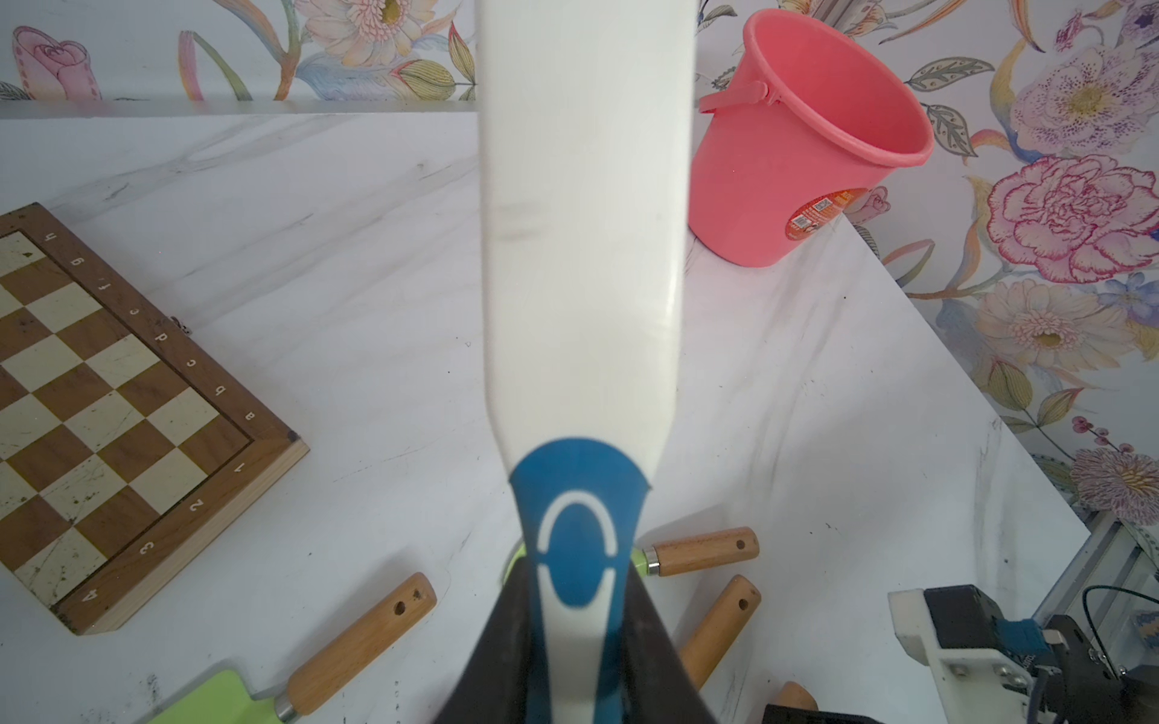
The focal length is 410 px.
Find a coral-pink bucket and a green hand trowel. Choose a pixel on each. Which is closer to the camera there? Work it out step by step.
Coral-pink bucket: at (818, 122), depth ≈ 33.1 cm
Green hand trowel: at (308, 689), depth ≈ 21.5 cm
Comparison: 21.5 < 33.1
Closer: green hand trowel
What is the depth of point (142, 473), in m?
0.23
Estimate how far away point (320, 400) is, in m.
0.30
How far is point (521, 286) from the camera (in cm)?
6.2
